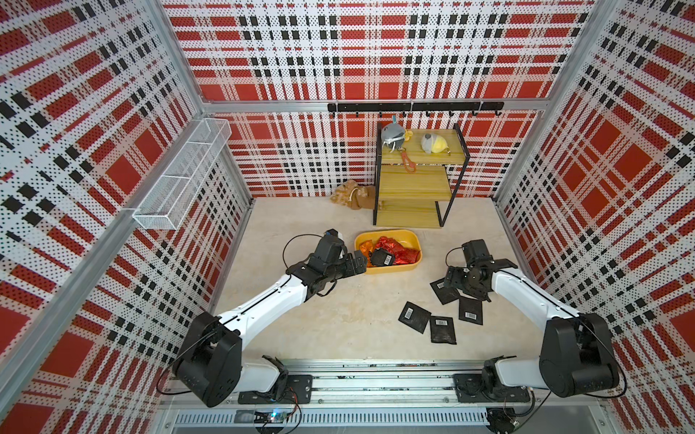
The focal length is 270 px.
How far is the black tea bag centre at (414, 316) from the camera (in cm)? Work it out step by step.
Edge pixels: (402, 310), (427, 323)
Actual size ≈ 9.2 cm
Size in the image = √((427 − 402)² + (323 − 310)²) = 28 px
Depth = focal length × actual size ÷ size in the image = 270 × 9.2 ÷ 28 = 88.7 cm
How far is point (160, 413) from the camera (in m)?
0.734
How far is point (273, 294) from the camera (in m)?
0.527
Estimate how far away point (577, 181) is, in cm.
82.4
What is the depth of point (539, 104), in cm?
91.9
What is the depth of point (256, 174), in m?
1.194
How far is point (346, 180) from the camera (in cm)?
121.0
